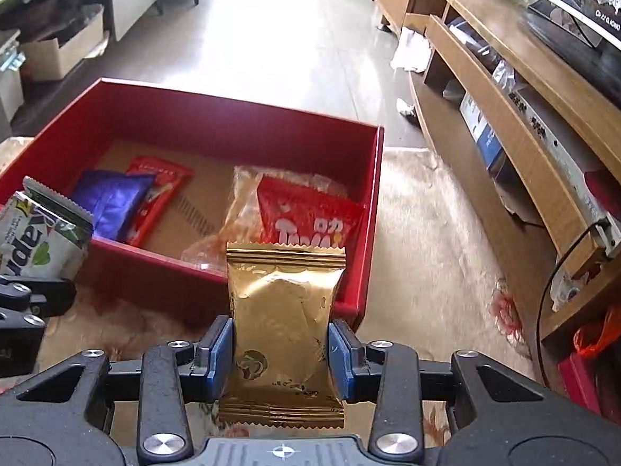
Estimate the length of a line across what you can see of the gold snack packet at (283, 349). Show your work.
Physical size ~ 6.7 cm
Endpoints: (280, 427), (289, 245)
Apparent size = sqrt((289 - 280)**2 + (427 - 245)**2) = 182 px
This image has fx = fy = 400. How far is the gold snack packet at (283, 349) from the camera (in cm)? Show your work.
Distance = focal length * physical size / apparent size = 400 * 6.7 / 182 = 14.7 cm
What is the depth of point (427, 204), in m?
0.356
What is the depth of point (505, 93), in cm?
50.7
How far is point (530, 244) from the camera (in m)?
0.560
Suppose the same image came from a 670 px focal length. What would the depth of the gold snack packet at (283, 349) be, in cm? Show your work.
Distance = focal length * physical size / apparent size = 670 * 6.7 / 182 = 24.7 cm
